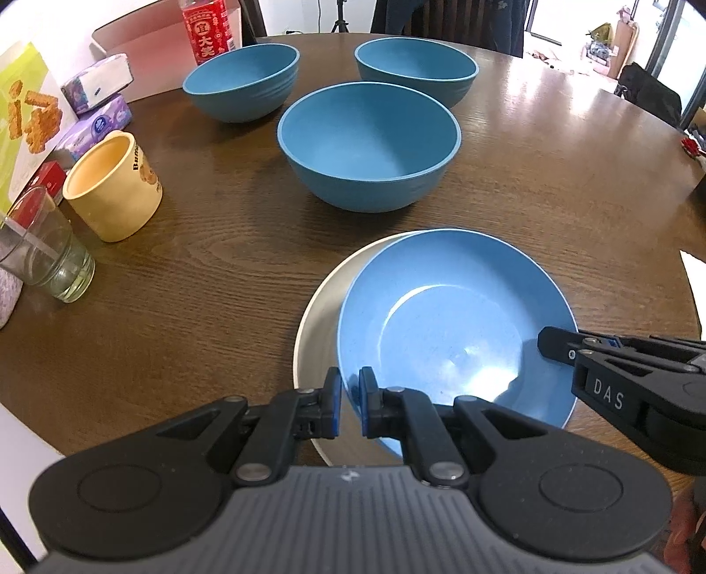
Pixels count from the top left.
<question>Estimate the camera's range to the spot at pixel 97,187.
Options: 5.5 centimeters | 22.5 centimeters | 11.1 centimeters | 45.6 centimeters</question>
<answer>22.5 centimeters</answer>
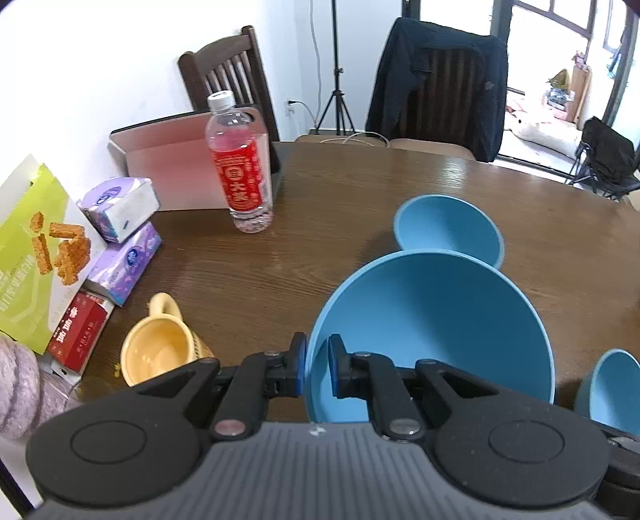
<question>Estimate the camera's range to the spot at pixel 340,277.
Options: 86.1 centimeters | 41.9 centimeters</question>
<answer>41.9 centimeters</answer>
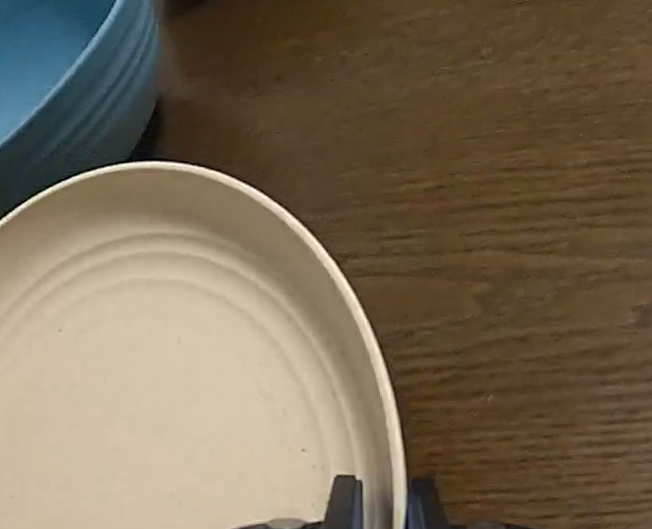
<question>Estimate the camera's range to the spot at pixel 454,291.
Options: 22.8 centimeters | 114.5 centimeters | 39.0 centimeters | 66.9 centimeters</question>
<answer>22.8 centimeters</answer>
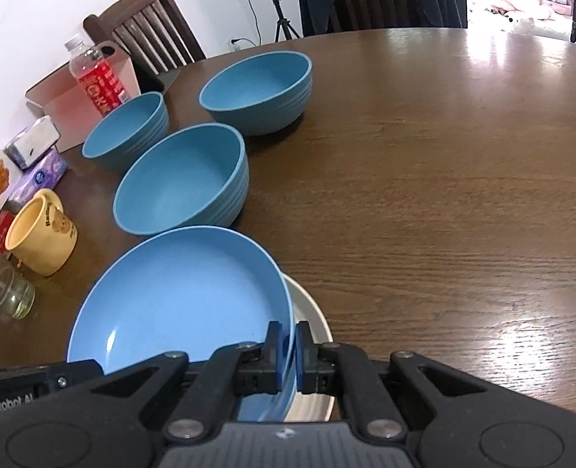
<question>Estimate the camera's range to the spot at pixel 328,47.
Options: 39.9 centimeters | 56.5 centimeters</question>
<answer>56.5 centimeters</answer>
